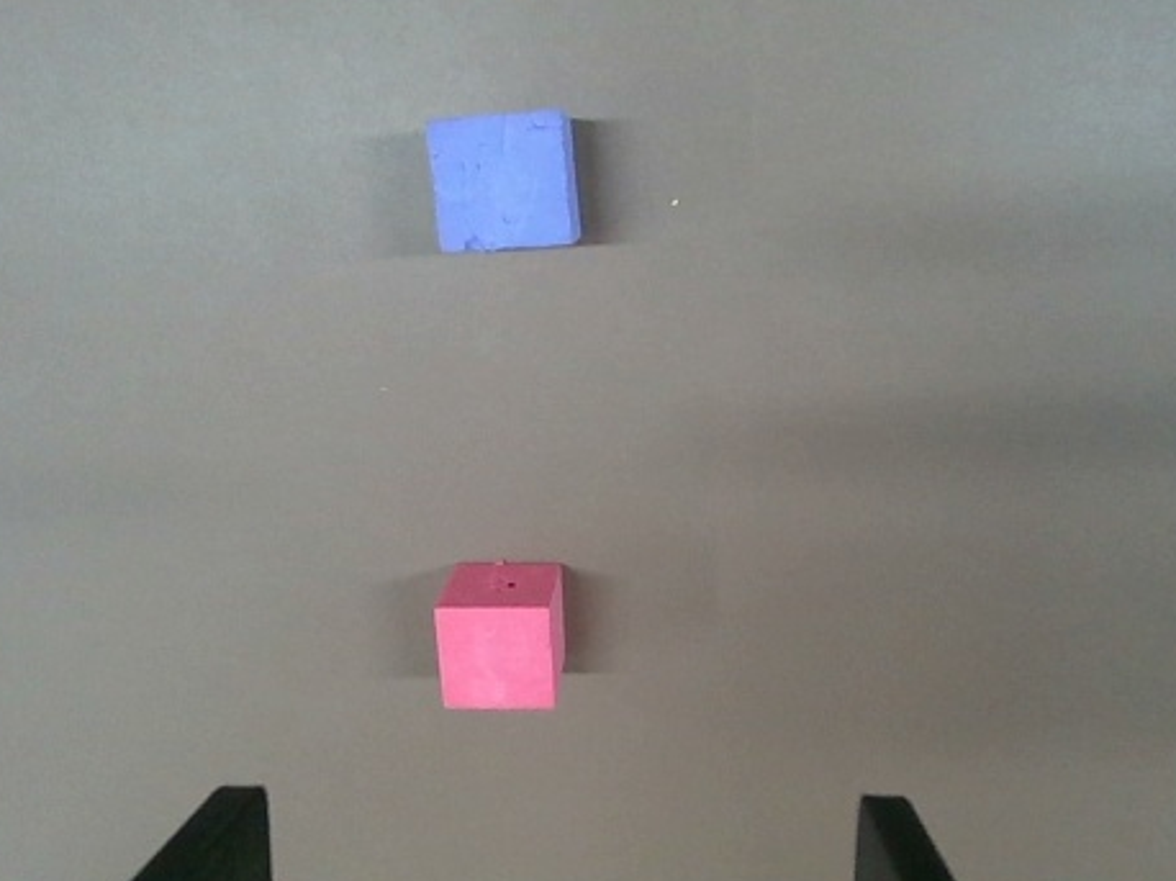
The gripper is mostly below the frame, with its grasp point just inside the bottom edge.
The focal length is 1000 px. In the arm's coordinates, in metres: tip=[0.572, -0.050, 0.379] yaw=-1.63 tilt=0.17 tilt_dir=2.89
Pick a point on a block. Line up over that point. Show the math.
Block: pixel (501, 168)
Where the gripper would land: (630, 409)
Error right in the image ≈ -0.053 m
Error up in the image ≈ 0.123 m
Image right, in the arm's axes = (cos(yaw), sin(yaw)) = (cos(-1.63), sin(-1.63)) = (-0.059, -0.998)
Image up, in the arm's axes = (-sin(yaw), cos(yaw)) = (0.998, -0.059)
Move = error right × image right + error up × image up = -0.053 × (-0.059, -0.998) + 0.123 × (0.998, -0.059) = (0.126, 0.046) m
Goal = tip + move = (0.572, -0.050) + (0.126, 0.046) = (0.698, -0.004) m
Length of the move = √(0.126² + 0.046²) = 0.134 m
Already lined up (within 0.02 m)? 0.134 ≥ 0.02, so no
